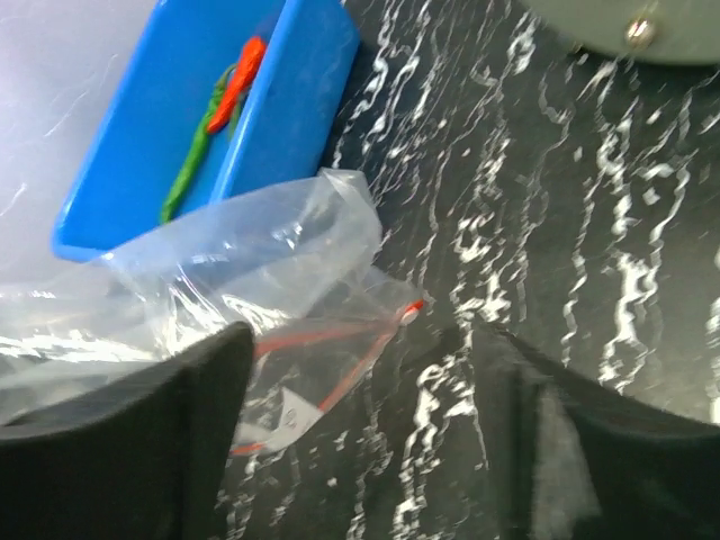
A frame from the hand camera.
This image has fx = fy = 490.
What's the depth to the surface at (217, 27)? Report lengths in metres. 0.69
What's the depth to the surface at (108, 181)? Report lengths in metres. 0.63
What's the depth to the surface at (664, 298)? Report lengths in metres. 0.31
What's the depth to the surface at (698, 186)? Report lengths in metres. 0.32
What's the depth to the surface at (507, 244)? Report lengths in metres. 0.39
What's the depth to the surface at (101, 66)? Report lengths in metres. 0.73
